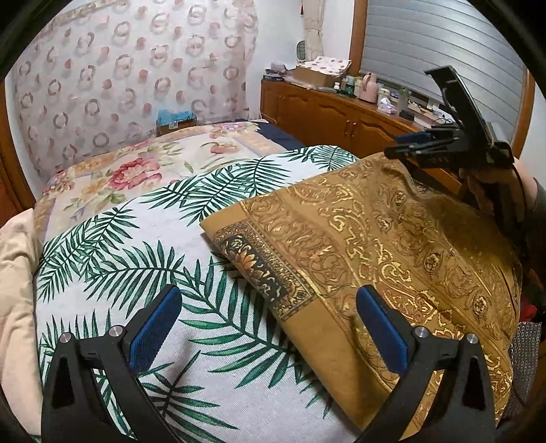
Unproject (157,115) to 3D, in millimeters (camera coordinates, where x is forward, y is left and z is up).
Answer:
(1427, 935, 963)

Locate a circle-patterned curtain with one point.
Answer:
(136, 68)

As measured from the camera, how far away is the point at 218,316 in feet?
0.452

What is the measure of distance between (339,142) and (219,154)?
886 mm

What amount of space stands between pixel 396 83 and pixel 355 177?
1.614 meters

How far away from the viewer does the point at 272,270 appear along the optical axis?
13.4 centimetres

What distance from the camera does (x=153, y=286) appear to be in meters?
0.148

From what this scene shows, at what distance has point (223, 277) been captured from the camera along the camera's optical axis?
16.1 centimetres

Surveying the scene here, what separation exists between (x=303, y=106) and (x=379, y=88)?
635 mm

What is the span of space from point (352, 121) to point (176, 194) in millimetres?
1321

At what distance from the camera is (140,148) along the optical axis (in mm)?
954

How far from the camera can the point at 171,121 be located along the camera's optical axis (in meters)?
1.433

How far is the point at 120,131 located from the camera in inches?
51.64

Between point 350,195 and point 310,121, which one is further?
point 310,121

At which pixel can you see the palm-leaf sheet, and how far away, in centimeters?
(143,272), 15.5 centimeters

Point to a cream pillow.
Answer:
[17, 272]

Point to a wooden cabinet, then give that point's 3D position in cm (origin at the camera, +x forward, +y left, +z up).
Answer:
(341, 115), at (121.6, -50.2, 76.3)

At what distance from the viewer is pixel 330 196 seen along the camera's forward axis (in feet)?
0.633

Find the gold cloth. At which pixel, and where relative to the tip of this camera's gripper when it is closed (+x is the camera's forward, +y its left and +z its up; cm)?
(392, 238), offset (4.8, -12.1, 2.5)

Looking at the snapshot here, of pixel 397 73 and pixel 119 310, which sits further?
pixel 397 73

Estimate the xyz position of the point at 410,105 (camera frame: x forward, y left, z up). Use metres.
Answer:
(1.045, -1.019, 0.878)

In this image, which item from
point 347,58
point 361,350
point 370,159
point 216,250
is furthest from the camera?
point 347,58
